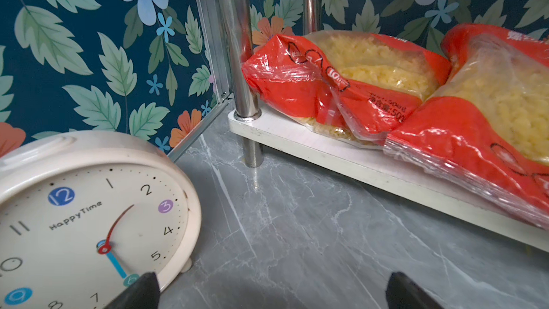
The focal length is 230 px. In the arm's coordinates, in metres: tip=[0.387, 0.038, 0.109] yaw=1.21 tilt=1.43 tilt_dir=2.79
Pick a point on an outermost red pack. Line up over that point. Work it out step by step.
Outermost red pack: pixel (447, 138)
Spot straight below the gripper: below the picture
Gap right in the picture ≈ 0.102 m
Gap up in the picture ≈ 0.065 m
Picture right, in the arm's axes = (cos(yaw), sin(yaw)) = (cos(1.21), sin(1.21)) = (0.353, 0.936)
Picture up, in the arm's axes = (-sin(yaw), cos(yaw)) = (-0.936, 0.353)
Move = gap right · picture right + gap up · picture up = 0.102 · (0.353, 0.936) + 0.065 · (-0.936, 0.353) = (-0.025, 0.118) m
New position = tip + move = (0.387, 0.038) + (-0.025, 0.118) = (0.362, 0.156) m
Distance to move = √((-0.025)² + 0.118²) = 0.121 m
Lined up already (within 0.02 m)? 0.121 ≥ 0.02, so no
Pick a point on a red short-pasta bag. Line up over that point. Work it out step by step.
Red short-pasta bag: pixel (347, 82)
Spot straight below the gripper: below the picture
Gap right in the picture ≈ 0.058 m
Gap up in the picture ≈ 0.122 m
Picture right, in the arm's axes = (cos(yaw), sin(yaw)) = (cos(1.21), sin(1.21)) = (0.353, 0.936)
Picture up, in the arm's axes = (-sin(yaw), cos(yaw)) = (-0.936, 0.353)
Move = gap right · picture right + gap up · picture up = 0.058 · (0.353, 0.936) + 0.122 · (-0.936, 0.353) = (-0.094, 0.097) m
New position = tip + move = (0.387, 0.038) + (-0.094, 0.097) = (0.293, 0.135) m
Distance to move = √((-0.094)² + 0.097²) = 0.135 m
Lined up already (within 0.02 m)? 0.135 ≥ 0.02, so no
